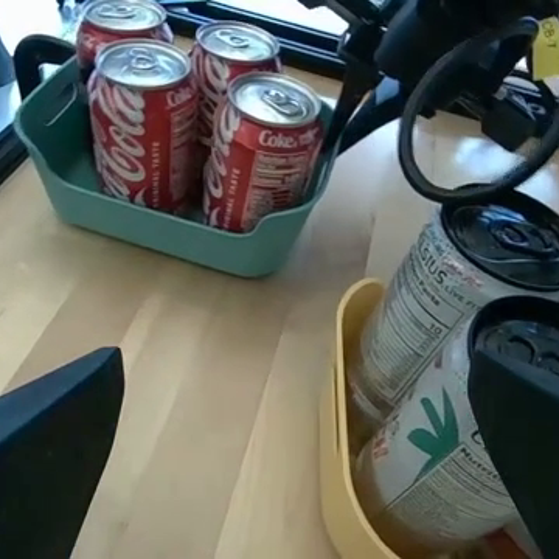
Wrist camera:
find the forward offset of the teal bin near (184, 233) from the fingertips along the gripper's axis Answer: approximately 22.7 centimeters
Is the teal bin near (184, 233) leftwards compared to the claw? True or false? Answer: true
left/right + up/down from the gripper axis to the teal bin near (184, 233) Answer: left by 4.4 centimeters and down by 2.6 centimeters
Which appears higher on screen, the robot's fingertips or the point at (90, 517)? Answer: the robot's fingertips
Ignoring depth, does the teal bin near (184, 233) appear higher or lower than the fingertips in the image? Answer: higher
